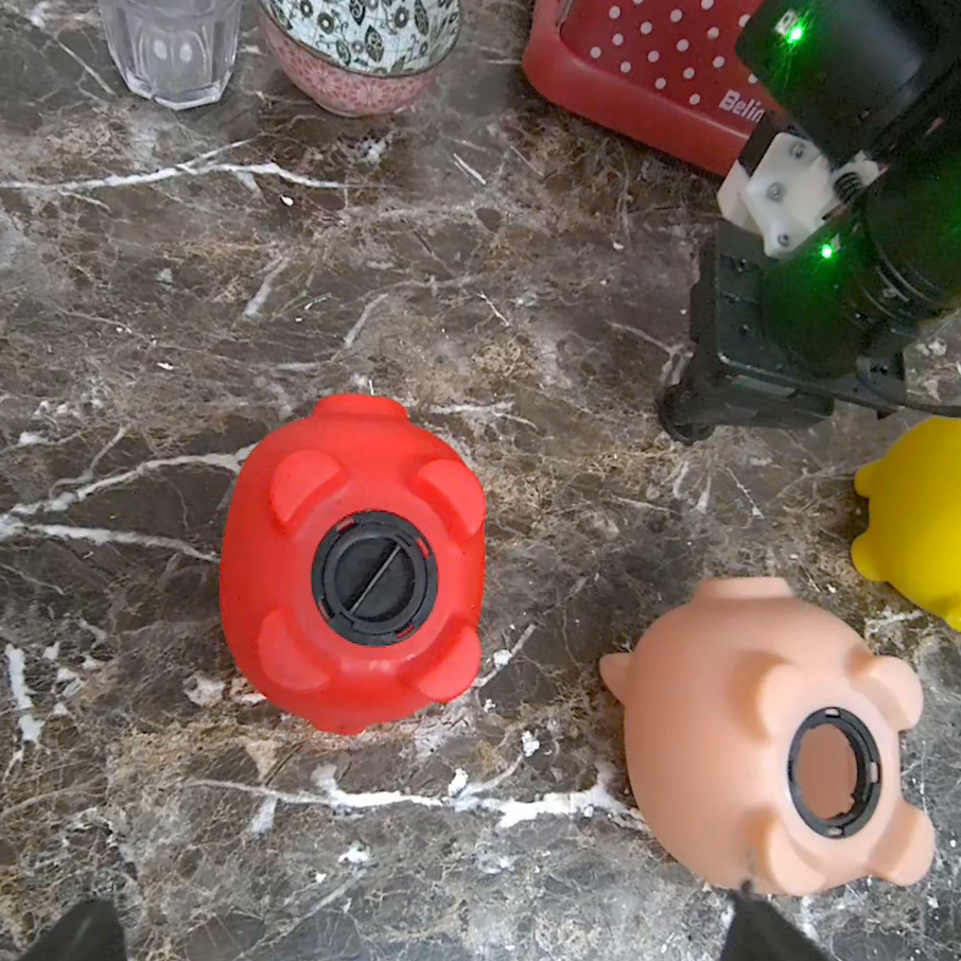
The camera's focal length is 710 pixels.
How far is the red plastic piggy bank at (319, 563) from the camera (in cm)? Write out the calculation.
Physical size: about 9.3 cm
Edge pixels: (222, 560), (483, 569)
Apparent size = sqrt((483 - 222)^2 + (569 - 560)^2) = 261 px
Distance from the camera = focal length * physical size / apparent size = 710 * 9.3 / 261 = 25.3 cm
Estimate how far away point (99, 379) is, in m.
0.342
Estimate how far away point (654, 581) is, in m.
0.382
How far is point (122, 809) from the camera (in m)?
0.288
